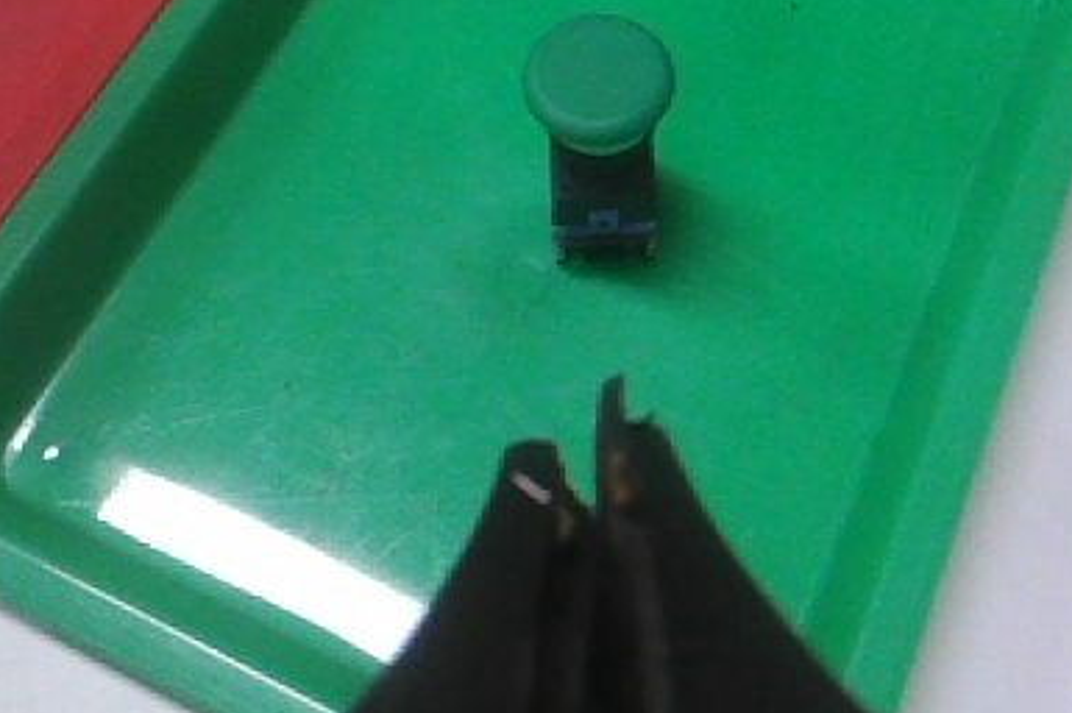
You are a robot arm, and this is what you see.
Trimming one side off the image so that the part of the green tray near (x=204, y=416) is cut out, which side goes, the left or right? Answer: left
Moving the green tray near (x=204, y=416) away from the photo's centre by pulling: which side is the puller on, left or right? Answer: left
